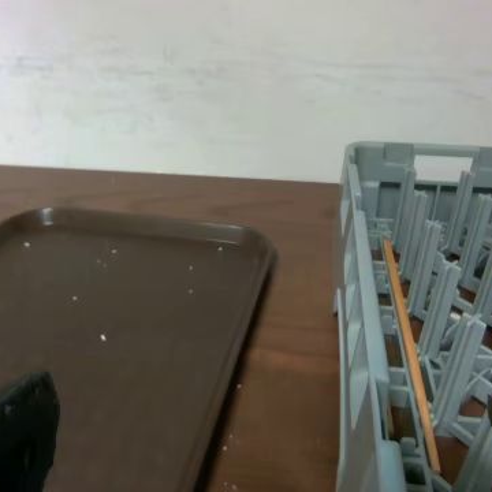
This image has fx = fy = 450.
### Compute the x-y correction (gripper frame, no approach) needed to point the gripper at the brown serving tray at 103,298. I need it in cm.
left: 14.6 / down: 13.3

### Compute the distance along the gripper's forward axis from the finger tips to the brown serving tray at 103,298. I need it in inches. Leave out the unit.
10.2

